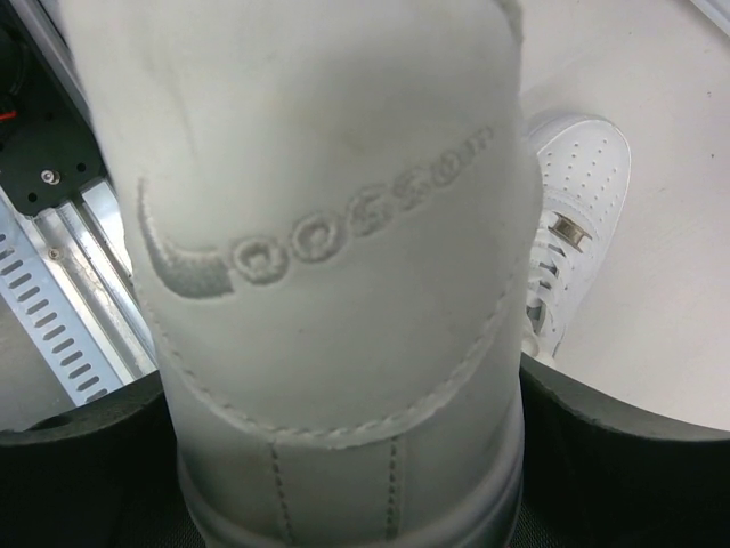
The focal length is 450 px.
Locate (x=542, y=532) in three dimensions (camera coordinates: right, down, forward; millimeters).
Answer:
(37, 53, 91)

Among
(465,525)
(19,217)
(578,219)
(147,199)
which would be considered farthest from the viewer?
(19,217)

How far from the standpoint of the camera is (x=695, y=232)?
1.056 feet

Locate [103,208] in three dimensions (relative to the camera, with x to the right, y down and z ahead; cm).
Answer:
(-18.5, -4.7, 31.5)

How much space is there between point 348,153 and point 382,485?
0.182 feet

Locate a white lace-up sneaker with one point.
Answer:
[332, 230]

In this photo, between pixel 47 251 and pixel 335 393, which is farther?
pixel 47 251

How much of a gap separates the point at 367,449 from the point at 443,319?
0.082ft

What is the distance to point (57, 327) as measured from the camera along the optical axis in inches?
12.56

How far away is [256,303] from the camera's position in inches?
2.50

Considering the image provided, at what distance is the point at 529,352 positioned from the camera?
0.711ft

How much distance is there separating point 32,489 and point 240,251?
1.52 inches

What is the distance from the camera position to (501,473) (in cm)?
8.9

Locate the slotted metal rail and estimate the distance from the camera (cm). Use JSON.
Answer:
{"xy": [70, 308], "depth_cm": 31.8}

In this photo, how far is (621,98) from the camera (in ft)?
1.028

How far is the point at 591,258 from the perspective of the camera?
0.260 meters

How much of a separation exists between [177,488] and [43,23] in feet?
1.179

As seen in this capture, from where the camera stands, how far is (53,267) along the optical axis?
315 millimetres

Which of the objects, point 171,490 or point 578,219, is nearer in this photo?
point 171,490
